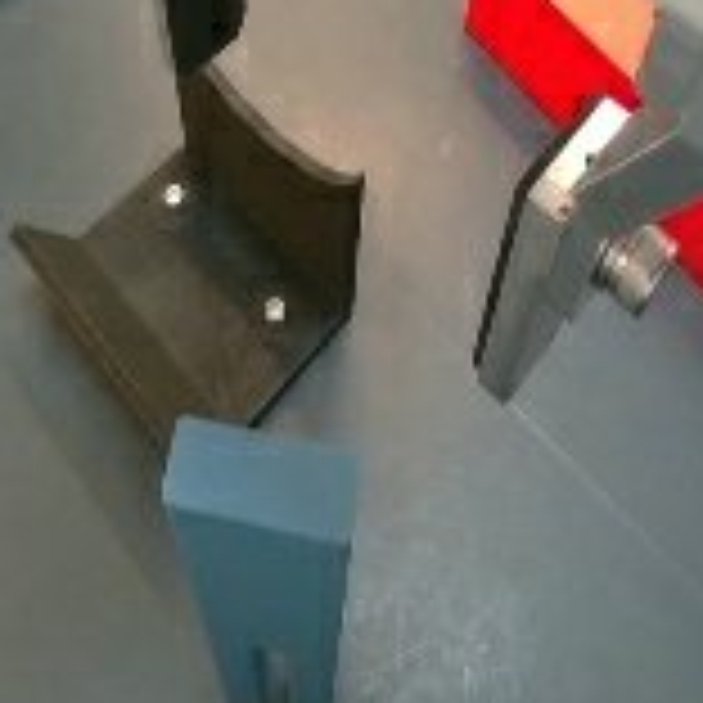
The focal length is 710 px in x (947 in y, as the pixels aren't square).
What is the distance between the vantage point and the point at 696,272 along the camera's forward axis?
14.24 inches

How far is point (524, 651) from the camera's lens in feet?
0.933

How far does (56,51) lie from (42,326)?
0.499 feet

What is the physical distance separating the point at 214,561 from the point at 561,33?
1.004ft

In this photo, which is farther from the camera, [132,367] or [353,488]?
[132,367]

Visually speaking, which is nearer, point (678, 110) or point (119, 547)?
point (678, 110)

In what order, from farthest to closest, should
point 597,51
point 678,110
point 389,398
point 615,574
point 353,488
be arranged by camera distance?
1. point 597,51
2. point 389,398
3. point 615,574
4. point 353,488
5. point 678,110

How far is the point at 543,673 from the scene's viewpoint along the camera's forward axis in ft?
0.923

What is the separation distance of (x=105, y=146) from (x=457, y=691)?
27.5cm

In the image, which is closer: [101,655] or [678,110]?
[678,110]

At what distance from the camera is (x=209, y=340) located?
32.5cm

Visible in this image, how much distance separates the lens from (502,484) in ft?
1.026

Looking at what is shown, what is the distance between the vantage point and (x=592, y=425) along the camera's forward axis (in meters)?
0.327

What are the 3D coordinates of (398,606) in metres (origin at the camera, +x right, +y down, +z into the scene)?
(0.019, 0.077, 0.289)

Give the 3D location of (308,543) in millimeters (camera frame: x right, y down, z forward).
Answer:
(-9, 29, 143)

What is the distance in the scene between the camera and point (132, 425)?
0.313m

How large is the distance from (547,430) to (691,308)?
96 millimetres

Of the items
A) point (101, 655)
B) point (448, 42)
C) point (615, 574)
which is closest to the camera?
point (101, 655)

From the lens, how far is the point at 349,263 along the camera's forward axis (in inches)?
12.29

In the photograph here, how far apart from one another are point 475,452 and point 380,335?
0.061m

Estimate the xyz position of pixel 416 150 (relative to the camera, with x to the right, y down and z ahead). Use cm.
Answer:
(3.6, -8.4, 39.0)

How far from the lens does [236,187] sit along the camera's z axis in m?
0.352

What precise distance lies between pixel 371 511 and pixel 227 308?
0.325ft
